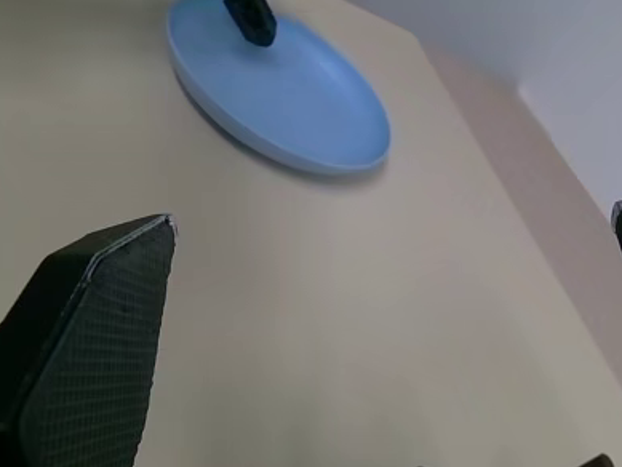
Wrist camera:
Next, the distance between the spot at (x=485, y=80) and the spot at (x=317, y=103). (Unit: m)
0.395m

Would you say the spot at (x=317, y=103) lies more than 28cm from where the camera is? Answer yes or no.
yes

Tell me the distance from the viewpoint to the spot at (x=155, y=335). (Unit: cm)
9.7cm

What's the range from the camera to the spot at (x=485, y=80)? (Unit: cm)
81.0cm

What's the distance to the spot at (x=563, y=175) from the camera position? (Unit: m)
0.740m

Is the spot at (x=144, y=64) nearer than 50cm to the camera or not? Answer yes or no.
yes

